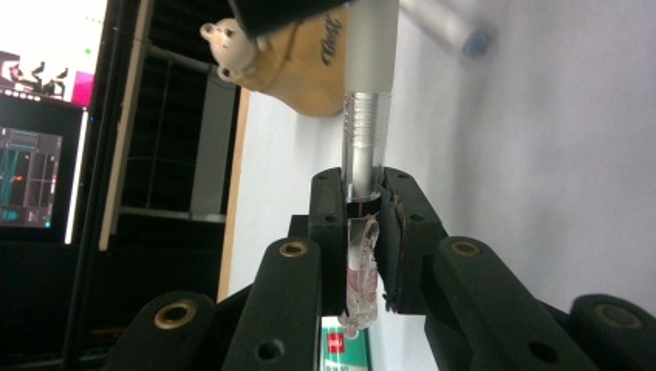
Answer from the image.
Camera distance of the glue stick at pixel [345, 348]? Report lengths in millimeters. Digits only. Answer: 182
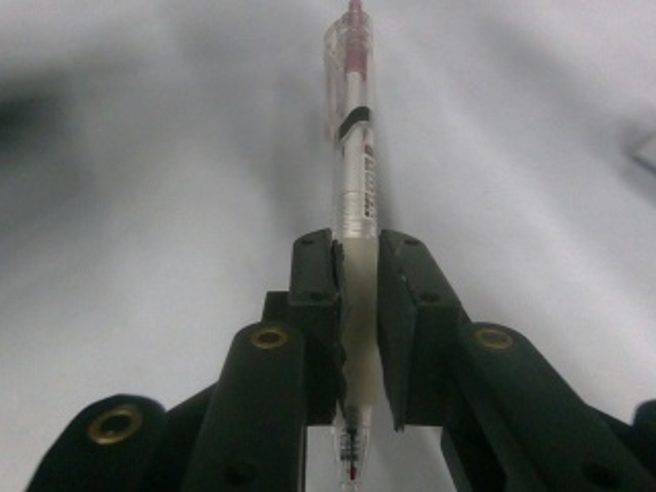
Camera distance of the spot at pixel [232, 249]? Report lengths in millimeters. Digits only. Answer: 143
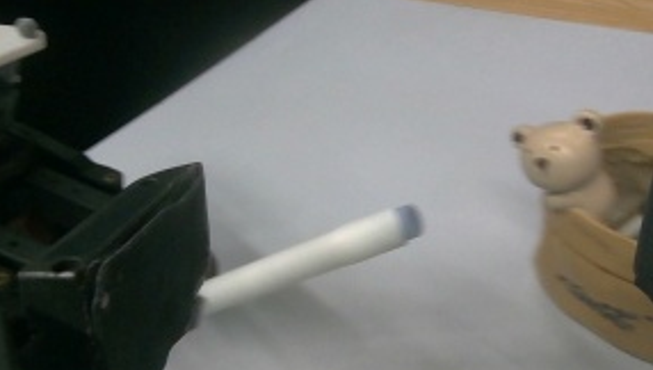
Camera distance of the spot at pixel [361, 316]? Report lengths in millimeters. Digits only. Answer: 262
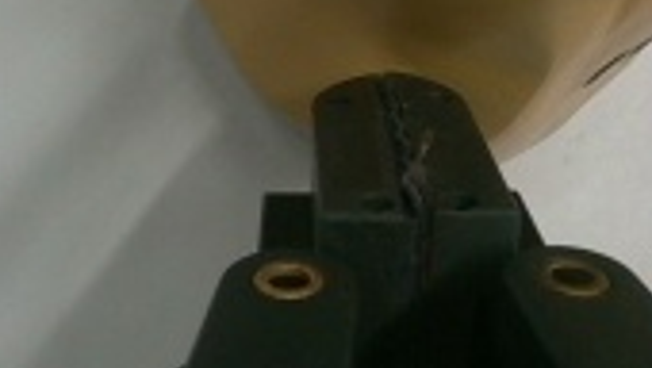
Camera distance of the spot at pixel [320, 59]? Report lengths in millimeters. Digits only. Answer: 100
